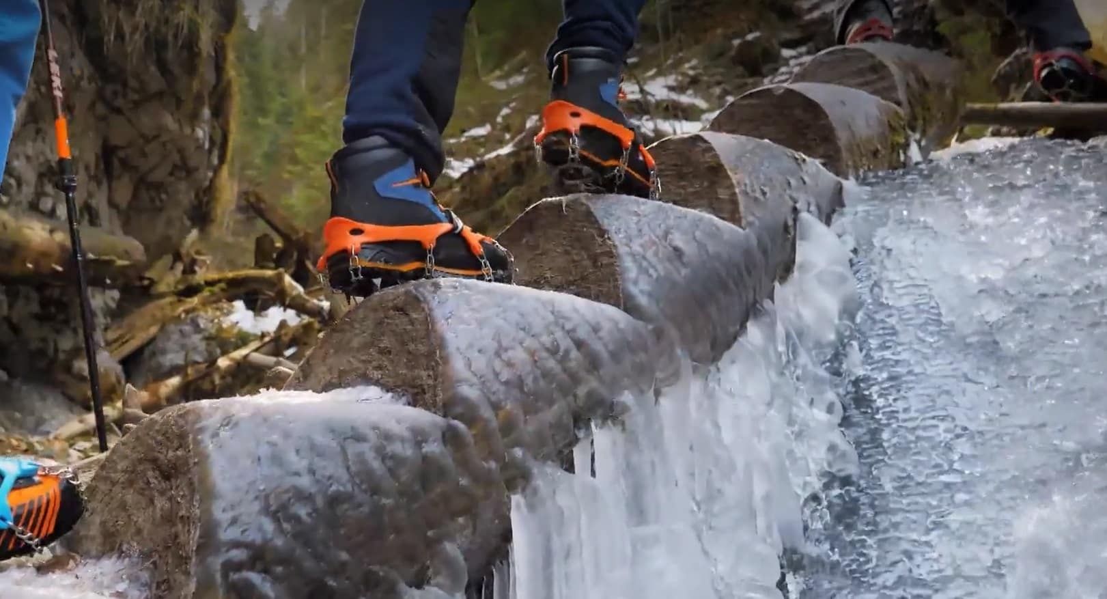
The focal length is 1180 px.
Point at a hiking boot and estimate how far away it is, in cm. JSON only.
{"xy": [395, 227], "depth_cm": 175.7}
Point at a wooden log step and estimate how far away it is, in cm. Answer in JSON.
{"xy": [823, 125], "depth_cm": 286.6}
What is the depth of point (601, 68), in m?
2.128
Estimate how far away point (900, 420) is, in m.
1.962
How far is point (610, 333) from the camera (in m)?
1.611
